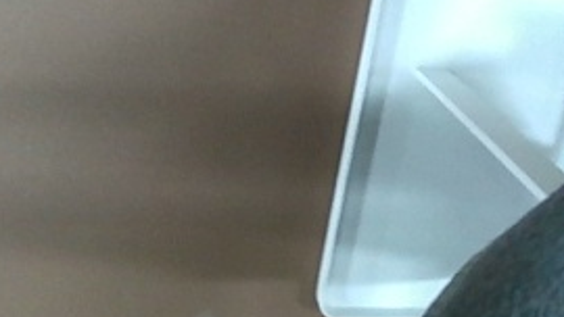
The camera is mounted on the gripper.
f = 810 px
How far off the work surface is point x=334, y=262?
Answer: 0 mm
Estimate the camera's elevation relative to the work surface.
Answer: 301 mm
